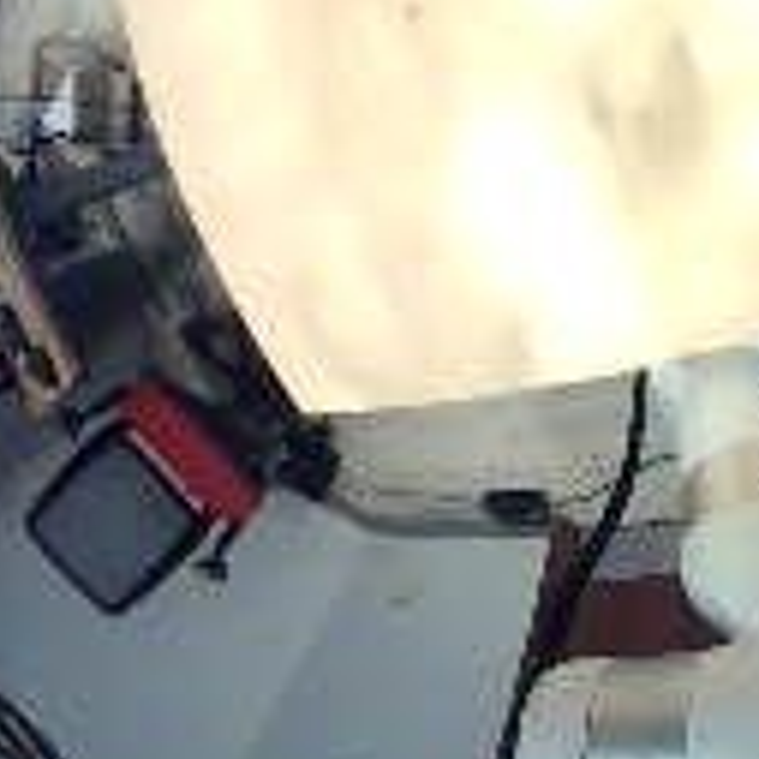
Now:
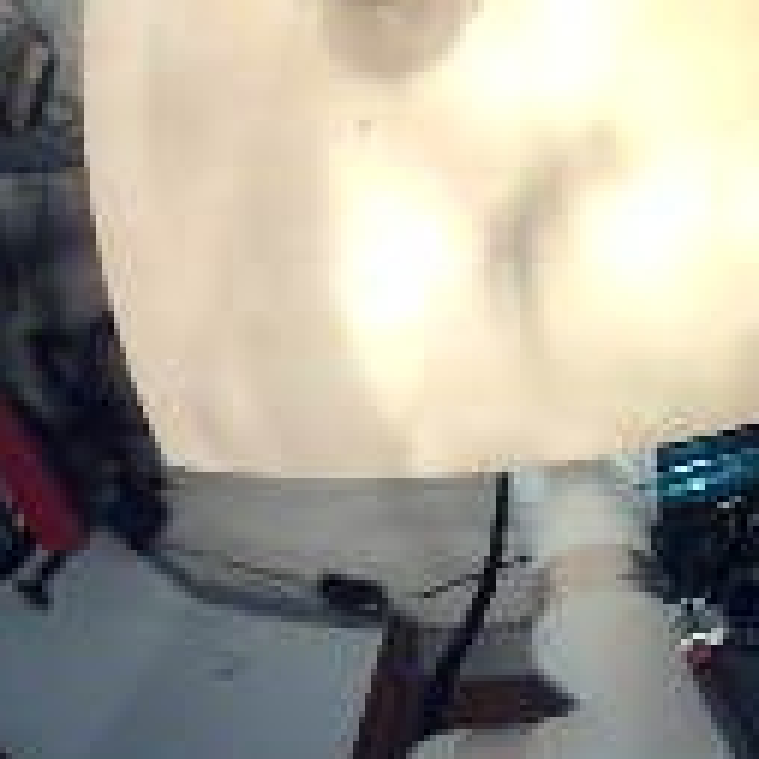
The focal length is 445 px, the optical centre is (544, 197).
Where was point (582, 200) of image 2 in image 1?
[670, 36]
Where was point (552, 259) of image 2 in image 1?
[649, 113]
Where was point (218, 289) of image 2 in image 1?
[311, 221]
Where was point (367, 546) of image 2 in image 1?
[528, 456]
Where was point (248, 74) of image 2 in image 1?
[287, 0]
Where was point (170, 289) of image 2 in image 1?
[268, 233]
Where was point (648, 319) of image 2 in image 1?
out of view
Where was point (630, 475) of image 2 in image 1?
out of view
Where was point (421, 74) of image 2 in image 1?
out of view
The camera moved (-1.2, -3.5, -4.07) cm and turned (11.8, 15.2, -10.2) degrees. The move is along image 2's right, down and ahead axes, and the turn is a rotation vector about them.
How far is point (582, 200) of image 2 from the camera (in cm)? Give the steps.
Match in image 1: (670, 36)
Lens distortion: too large to triangulate
Estimated depth ≈ 32.2 cm
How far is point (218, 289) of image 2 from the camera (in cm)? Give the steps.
Match in image 1: (311, 221)
Lens distortion: too large to triangulate
Estimated depth ≈ 31.6 cm
